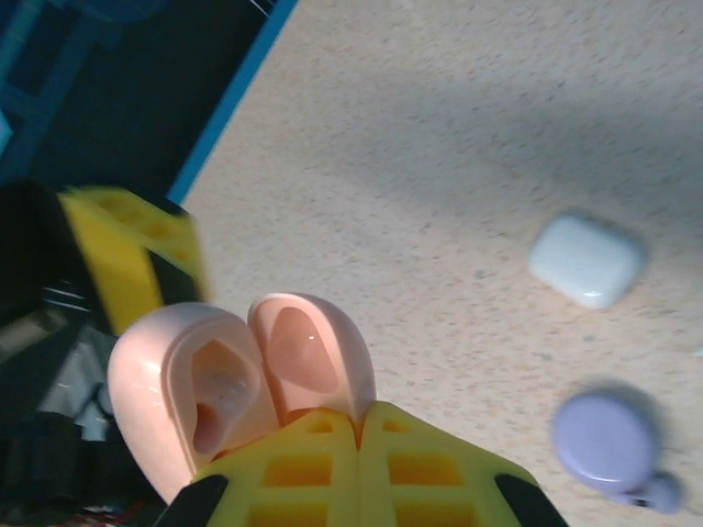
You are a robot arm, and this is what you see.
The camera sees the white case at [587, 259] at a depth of 24.9 centimetres.
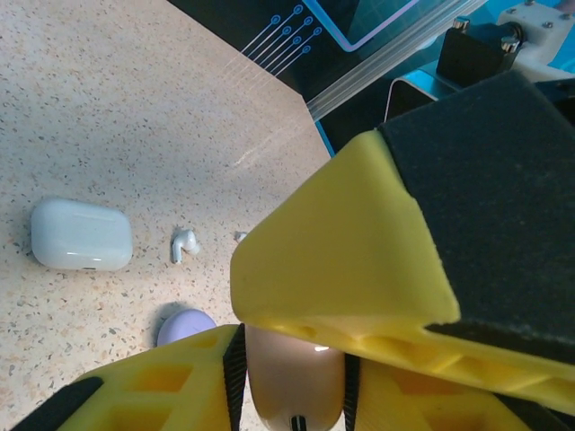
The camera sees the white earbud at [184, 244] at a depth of 29.3 centimetres.
